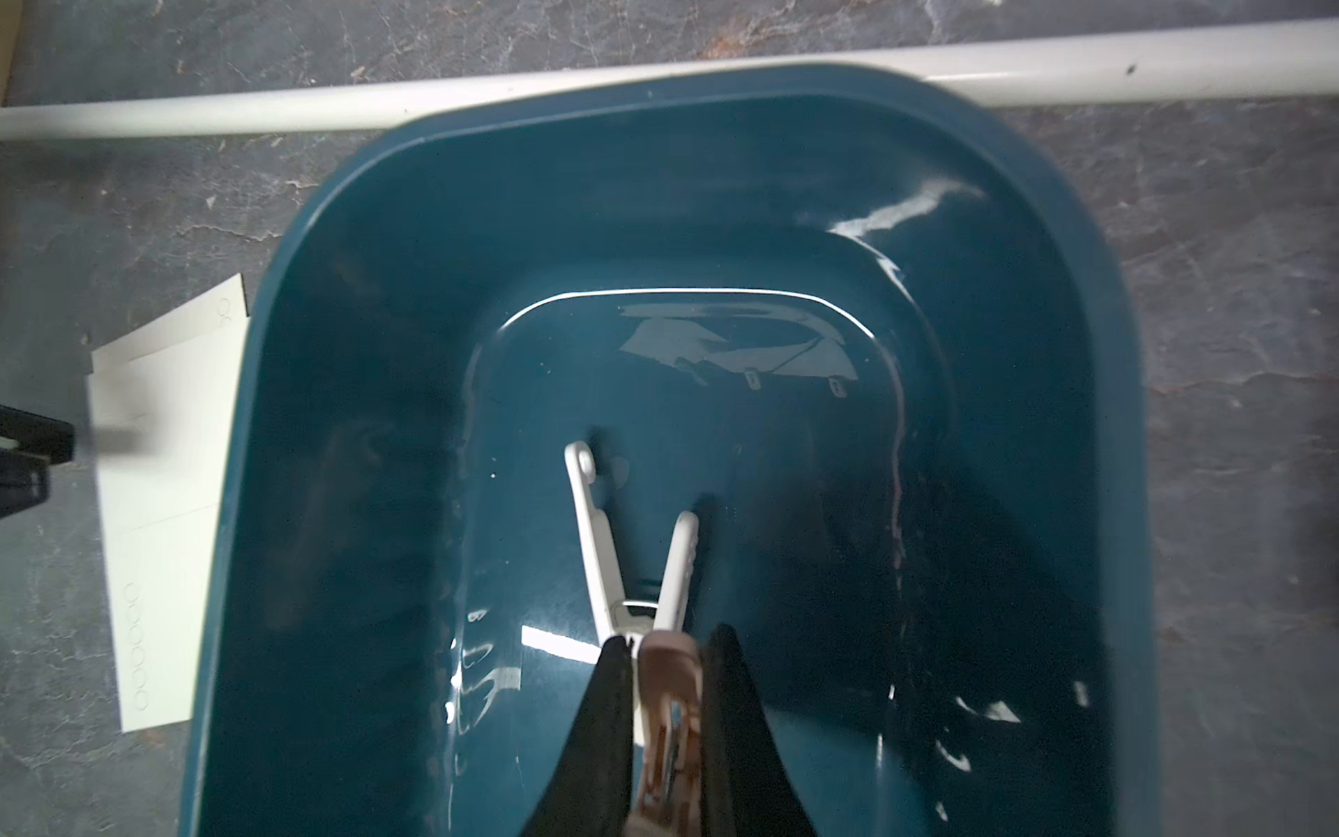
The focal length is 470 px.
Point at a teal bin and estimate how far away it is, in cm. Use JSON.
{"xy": [774, 280], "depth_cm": 13.7}
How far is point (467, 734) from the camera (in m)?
0.15
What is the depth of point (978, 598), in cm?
9.8
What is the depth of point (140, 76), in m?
0.23
